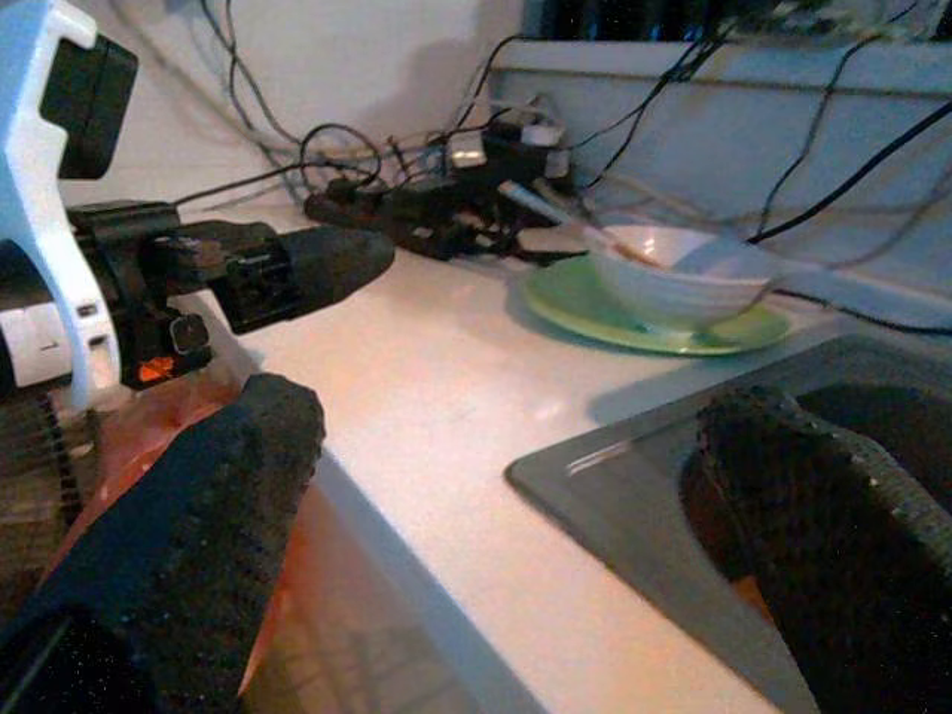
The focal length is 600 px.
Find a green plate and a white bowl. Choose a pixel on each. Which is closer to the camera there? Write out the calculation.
Green plate: at (567, 293), depth ≈ 54.2 cm
White bowl: at (682, 304), depth ≈ 44.0 cm
Compare the depths: 44.0 < 54.2
Answer: white bowl
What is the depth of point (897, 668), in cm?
6.3
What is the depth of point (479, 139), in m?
0.782
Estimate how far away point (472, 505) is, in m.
0.288
